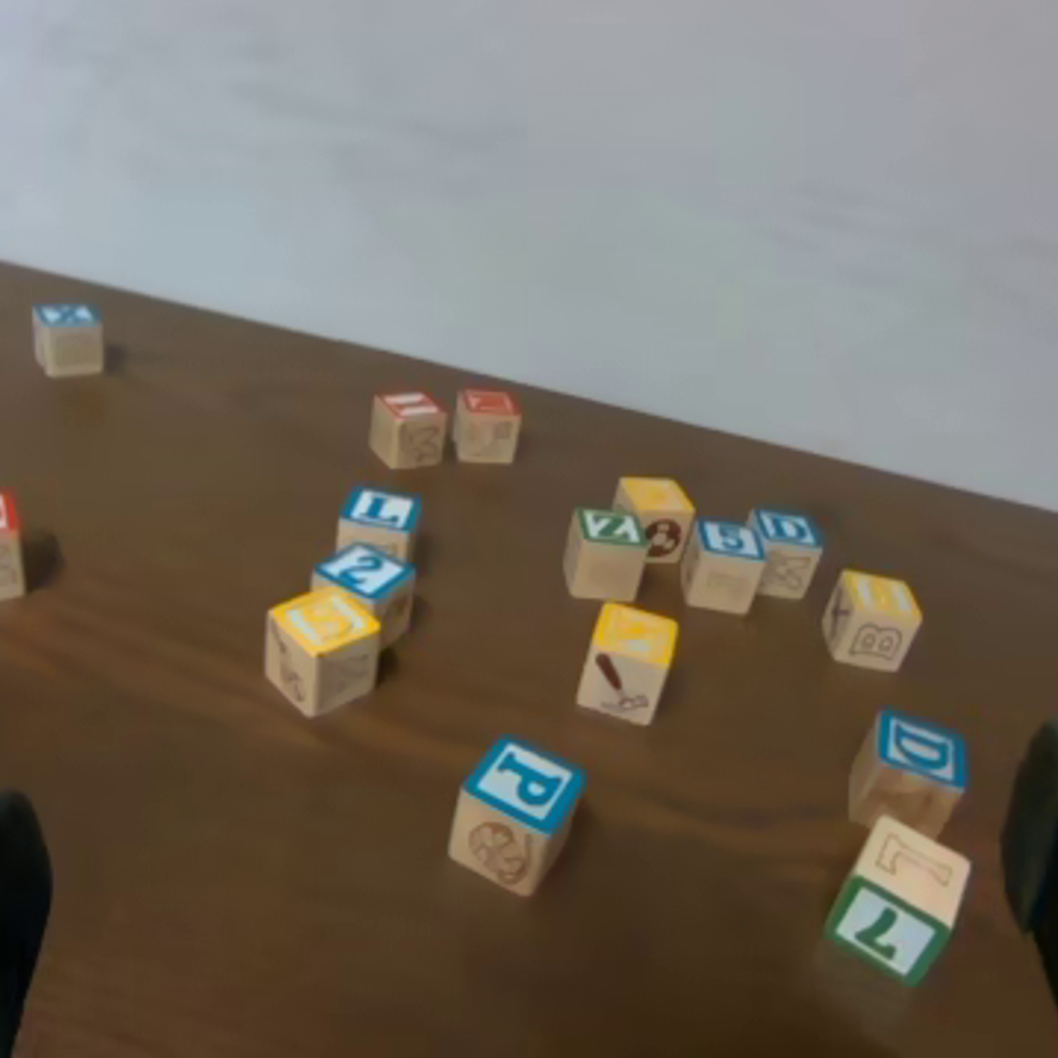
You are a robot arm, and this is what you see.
Q: How wide is the baseball-face cube at 322,629, for grasping purposes, in inches? Format: JSON
A: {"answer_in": 1.5}
Q: i need the depth for the yellow block at 635,632
(in inches) Format: JSON
A: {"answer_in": 14.3}
Q: distance camera the baseball-face cube at 322,629
(in inches) Format: JSON
A: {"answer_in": 13.2}
